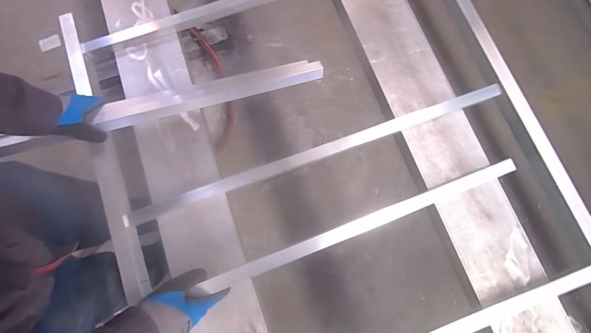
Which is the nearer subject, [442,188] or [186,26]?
[442,188]

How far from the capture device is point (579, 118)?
66.04 inches

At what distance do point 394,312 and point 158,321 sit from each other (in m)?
1.065

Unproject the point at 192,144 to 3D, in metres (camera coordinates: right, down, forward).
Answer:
(-0.228, -0.049, 0.658)

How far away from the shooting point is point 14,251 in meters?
0.421

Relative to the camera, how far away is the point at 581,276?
0.583m

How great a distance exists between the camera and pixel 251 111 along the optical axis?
1.484m

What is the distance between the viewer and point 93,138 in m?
0.576

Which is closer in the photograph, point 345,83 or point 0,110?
point 0,110

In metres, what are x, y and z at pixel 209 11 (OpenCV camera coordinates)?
(-0.204, -0.366, 0.702)

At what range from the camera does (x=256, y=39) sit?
157.1 centimetres

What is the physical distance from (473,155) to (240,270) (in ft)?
1.798

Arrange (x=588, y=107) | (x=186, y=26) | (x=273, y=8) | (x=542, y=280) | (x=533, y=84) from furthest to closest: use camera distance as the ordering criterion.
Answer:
(x=533, y=84) → (x=588, y=107) → (x=273, y=8) → (x=186, y=26) → (x=542, y=280)

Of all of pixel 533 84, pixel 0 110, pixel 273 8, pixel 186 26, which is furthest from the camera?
pixel 533 84

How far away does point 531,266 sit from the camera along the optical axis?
60.7 cm

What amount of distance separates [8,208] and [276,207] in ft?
3.408

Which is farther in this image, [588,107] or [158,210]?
[588,107]

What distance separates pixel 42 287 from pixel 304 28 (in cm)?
147.8

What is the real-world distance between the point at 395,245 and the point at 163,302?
101.6cm

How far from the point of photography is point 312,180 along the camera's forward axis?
140.8cm

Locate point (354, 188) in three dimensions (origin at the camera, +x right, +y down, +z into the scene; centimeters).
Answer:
(28.5, 10.5, 142.6)

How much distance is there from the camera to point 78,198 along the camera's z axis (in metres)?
0.712

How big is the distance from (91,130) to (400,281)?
1.200 metres
